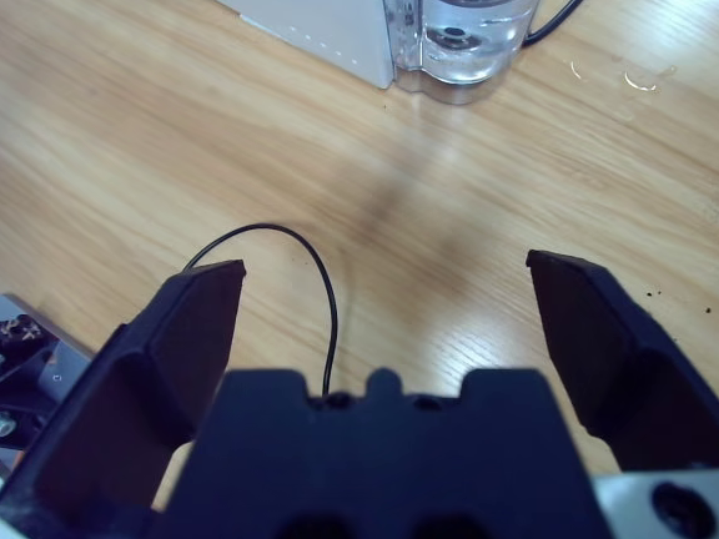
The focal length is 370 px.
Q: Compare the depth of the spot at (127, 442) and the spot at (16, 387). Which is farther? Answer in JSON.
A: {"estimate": "spot at (16, 387)"}
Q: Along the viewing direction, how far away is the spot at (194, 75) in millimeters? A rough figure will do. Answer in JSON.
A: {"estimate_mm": 286}
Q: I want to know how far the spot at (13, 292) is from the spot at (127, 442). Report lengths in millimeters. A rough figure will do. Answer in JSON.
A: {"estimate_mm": 319}
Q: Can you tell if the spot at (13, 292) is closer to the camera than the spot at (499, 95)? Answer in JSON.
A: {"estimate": false}
